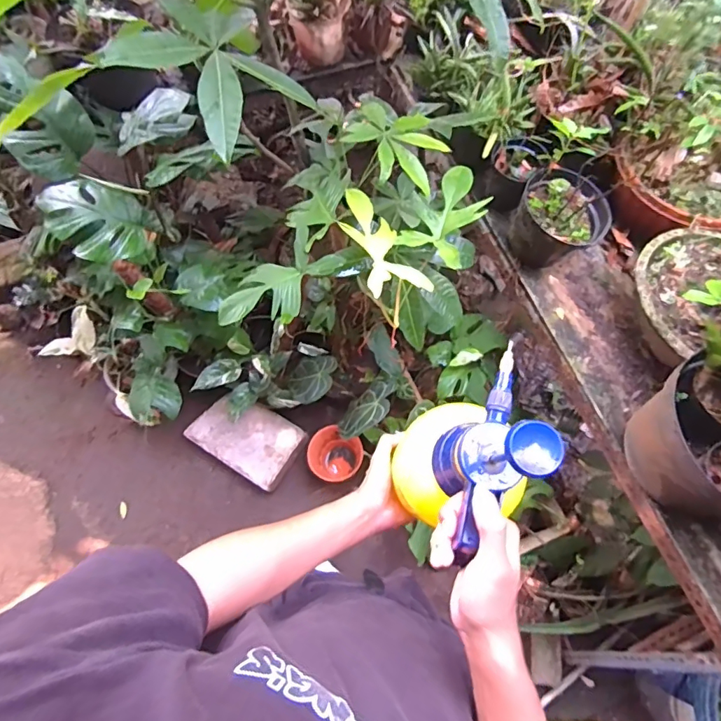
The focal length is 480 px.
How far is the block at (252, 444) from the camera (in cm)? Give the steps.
Endpoints: (204, 411), (288, 468)
True size ≈ 30.4 cm
Size in the image = √((288 − 204)² + (468 − 411)²) = 102 px
Distance = focal length × true size ÷ size in the image = 480 × 30.4 ÷ 102 = 143.1 cm
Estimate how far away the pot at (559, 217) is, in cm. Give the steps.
Endpoints: (511, 220), (612, 220)
True size ≈ 20.1 cm
Size in the image = 612 − 511 = 101 px
Distance = focal length × true size ÷ size in the image = 480 × 20.1 ÷ 101 = 95.5 cm
